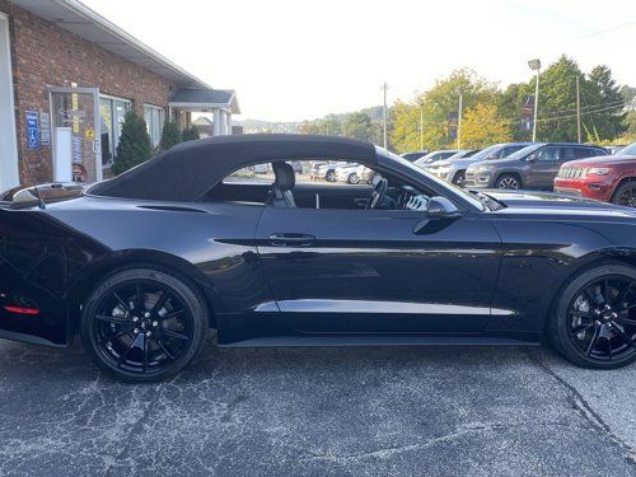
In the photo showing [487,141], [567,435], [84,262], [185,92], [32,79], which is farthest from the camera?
[487,141]

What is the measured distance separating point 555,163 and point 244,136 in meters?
12.9

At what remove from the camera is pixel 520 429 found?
2996mm

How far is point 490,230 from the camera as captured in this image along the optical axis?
11.9ft

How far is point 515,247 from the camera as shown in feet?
11.9

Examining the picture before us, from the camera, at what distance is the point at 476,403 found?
328 centimetres

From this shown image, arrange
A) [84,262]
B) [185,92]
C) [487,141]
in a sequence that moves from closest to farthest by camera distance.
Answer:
[84,262], [185,92], [487,141]

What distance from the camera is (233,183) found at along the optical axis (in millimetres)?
4141

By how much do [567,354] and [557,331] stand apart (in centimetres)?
19

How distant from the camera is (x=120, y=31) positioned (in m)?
13.2

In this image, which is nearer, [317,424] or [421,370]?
[317,424]

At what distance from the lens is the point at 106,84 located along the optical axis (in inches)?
624

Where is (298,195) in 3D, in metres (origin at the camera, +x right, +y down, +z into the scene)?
(-0.15, -0.33, 4.54)

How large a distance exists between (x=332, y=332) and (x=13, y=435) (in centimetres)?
177

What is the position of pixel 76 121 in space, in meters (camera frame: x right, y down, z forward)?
(-5.12, -2.49, 12.70)

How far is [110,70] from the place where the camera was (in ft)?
53.2

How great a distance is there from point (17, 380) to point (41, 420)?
65cm

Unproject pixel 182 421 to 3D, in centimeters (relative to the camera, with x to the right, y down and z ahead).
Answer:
(-72, 97, 313)

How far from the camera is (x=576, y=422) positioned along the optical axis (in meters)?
3.05

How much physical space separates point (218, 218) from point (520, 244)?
6.15 feet

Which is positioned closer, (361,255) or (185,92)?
(361,255)

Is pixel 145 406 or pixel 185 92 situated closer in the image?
pixel 145 406

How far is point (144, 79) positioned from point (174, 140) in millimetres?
2547
